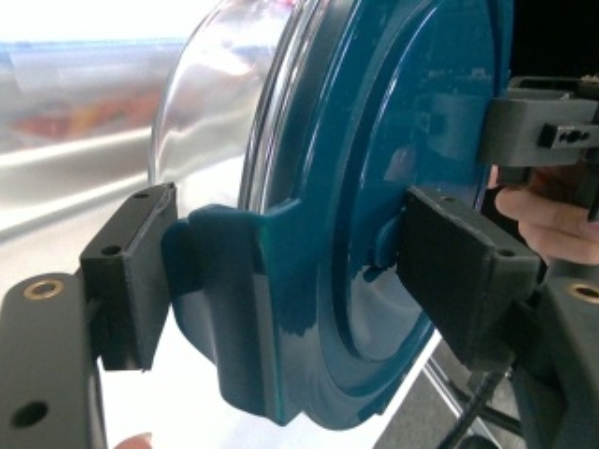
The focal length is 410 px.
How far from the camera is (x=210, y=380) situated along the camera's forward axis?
14.98 inches

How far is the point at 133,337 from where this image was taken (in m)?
0.075

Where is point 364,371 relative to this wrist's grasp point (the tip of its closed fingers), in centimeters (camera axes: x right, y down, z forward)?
(2.6, 5.3, 2.7)

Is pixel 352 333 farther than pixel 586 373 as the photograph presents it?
Yes

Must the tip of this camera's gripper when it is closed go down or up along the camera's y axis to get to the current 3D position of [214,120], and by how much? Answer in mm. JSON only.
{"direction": "up", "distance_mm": 26}

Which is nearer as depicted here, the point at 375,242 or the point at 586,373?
the point at 586,373

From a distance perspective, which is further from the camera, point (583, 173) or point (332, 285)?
point (583, 173)

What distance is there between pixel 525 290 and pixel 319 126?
5.0cm

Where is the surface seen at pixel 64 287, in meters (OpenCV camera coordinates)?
(-0.042, 0.011, 0.069)

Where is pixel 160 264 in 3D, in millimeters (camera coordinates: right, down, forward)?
(-31, 9, 88)

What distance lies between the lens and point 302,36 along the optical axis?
0.270ft

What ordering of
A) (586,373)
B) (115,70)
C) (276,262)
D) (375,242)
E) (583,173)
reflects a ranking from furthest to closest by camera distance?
1. (583,173)
2. (115,70)
3. (375,242)
4. (276,262)
5. (586,373)

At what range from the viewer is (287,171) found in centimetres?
8.1

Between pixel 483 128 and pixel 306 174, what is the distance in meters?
0.114

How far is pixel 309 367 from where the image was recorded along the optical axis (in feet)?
0.318

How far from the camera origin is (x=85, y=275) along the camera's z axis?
7.2cm

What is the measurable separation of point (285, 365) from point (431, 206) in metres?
0.051

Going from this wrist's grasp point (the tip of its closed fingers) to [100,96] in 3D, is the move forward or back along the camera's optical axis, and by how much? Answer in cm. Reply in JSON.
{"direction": "forward", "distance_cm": 5.6}

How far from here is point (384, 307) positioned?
131 millimetres

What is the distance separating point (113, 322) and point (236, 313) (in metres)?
0.024

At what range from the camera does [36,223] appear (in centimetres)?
33.6

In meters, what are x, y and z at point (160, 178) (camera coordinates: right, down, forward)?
(-0.050, -0.016, 0.142)

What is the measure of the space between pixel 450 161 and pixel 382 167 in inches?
2.15

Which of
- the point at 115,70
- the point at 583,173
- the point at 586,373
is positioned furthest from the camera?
the point at 583,173

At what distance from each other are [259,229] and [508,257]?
48mm

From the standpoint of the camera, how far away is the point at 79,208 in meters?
0.366

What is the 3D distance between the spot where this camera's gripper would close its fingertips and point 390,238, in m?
0.030
